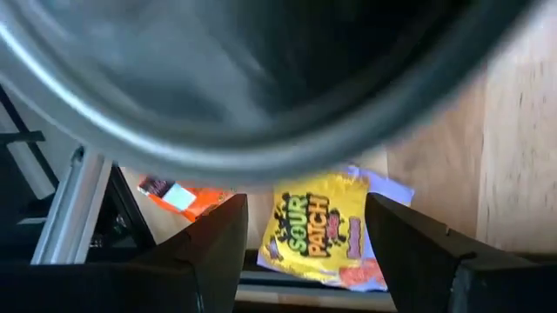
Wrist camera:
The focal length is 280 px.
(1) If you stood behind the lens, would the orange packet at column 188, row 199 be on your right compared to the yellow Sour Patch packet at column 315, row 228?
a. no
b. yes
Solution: a.
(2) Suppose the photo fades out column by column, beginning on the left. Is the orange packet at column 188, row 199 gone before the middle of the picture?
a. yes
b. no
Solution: a.
